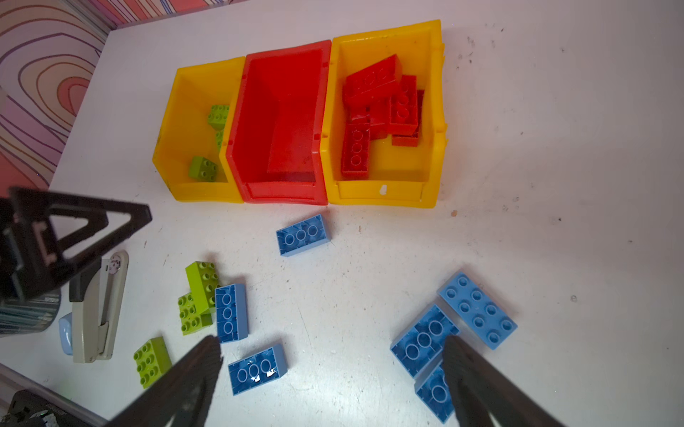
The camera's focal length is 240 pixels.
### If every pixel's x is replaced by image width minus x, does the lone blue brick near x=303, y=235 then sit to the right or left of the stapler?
left

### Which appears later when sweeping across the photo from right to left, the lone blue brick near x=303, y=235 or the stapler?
the stapler

